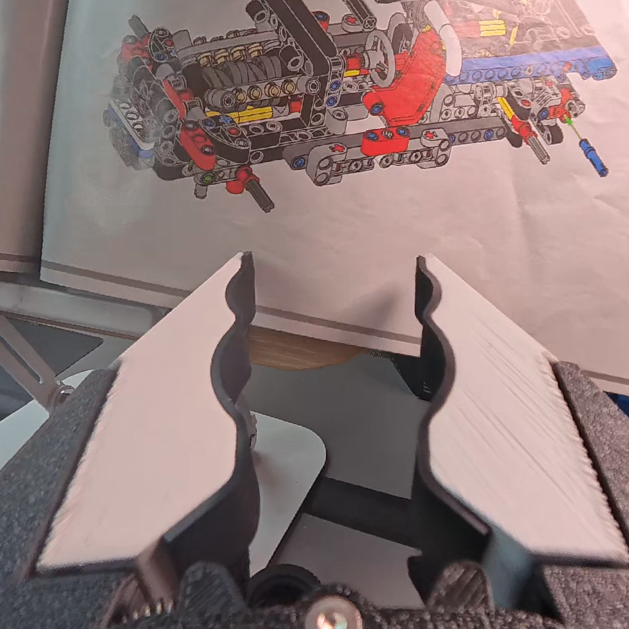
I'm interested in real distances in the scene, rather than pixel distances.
The distance separating pixel (304,316) and pixel (535,396) is roughly 8.5 centimetres.
The image puts pixel (149,127) at a depth of 16.0 centimetres.
The straight-line distance between pixel (376,233) and pixel (218,517) is 10.6 centimetres.
The offset in depth of pixel (376,233) relative to pixel (94,531) is 8.8 centimetres.
From where the picture was taken, pixel (304,316) is about 15.8 centimetres away.
Looking through the camera, pixel (100,17) is about 16.5 centimetres away.
From the lens, pixel (218,517) is about 7.0 centimetres away.
Pixel (535,396) sits 8.4 centimetres from the camera.
